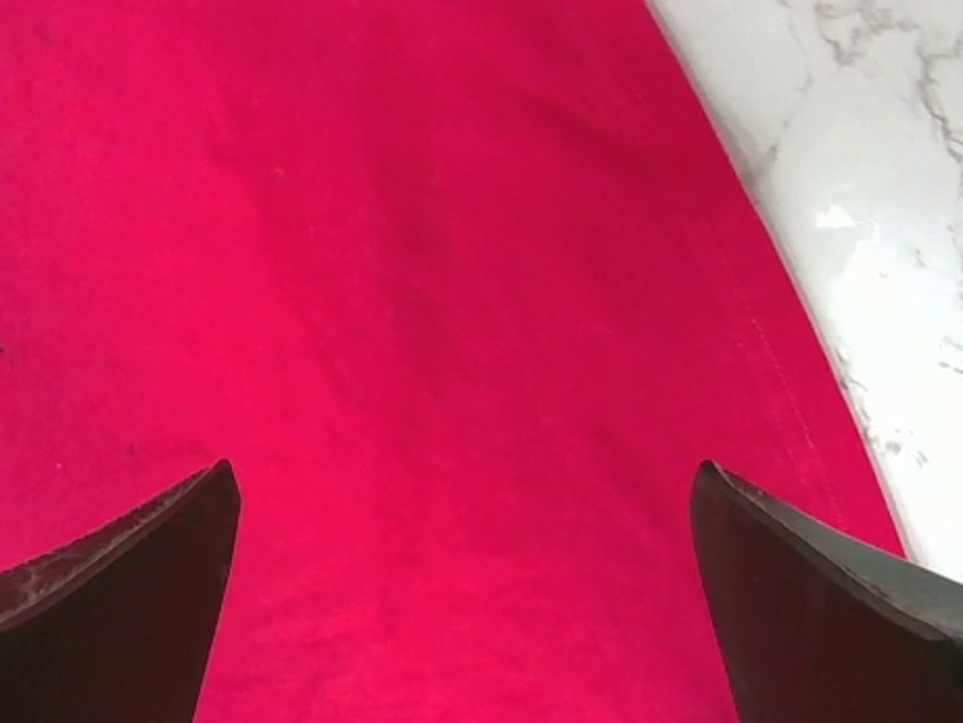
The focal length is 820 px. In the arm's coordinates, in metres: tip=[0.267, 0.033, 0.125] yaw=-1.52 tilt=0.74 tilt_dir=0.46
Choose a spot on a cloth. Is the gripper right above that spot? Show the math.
Cloth: pixel (318, 178)
Going straight down, the gripper lands at: (587, 372)
Gap right in the picture ≈ -0.090 m
Gap up in the picture ≈ 0.061 m
Picture right, in the arm's axes = (cos(yaw), sin(yaw)) = (cos(-1.52), sin(-1.52)) = (0.051, -0.999)
Picture up, in the arm's axes = (-sin(yaw), cos(yaw)) = (0.999, 0.051)
Move = gap right · picture right + gap up · picture up = -0.090 · (0.051, -0.999) + 0.061 · (0.999, 0.051) = (0.056, 0.093) m
New position = tip + move = (0.267, 0.033) + (0.056, 0.093) = (0.323, 0.126) m
Length of the move = √(0.056² + 0.093²) = 0.109 m
Lined up (within 0.02 m)? 0.109 ≥ 0.02, so no
